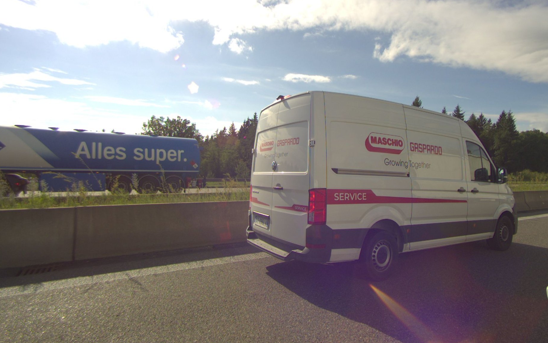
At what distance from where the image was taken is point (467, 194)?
17.4 ft

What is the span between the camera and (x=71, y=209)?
5109mm

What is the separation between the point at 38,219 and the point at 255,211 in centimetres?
398

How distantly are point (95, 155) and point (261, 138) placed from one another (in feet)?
47.1

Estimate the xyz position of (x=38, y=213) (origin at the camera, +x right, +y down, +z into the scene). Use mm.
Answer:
(-3843, 659, 4839)

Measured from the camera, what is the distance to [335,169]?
369cm

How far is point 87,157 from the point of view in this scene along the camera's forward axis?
1453cm

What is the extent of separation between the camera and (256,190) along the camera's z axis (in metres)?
3.22

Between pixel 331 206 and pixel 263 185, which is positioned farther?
pixel 331 206

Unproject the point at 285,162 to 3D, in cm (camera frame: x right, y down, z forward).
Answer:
(14, -10, 341)

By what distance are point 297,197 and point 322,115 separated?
1.08 metres

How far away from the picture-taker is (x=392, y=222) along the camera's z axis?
4.22 m

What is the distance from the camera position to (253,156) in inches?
126

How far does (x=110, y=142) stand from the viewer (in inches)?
592

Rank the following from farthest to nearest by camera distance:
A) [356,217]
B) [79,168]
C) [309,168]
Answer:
[79,168]
[356,217]
[309,168]

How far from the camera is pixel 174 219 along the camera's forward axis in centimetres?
584

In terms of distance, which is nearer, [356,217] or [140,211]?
[356,217]

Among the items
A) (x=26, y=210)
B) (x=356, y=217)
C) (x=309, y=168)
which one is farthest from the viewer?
(x=26, y=210)

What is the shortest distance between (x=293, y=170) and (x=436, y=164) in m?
2.91

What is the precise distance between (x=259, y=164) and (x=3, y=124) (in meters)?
15.9

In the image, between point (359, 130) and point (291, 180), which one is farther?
point (359, 130)

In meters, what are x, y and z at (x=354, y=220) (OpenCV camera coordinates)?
(1.05, 0.61, 3.84)

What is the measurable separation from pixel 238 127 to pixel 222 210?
38.2 inches
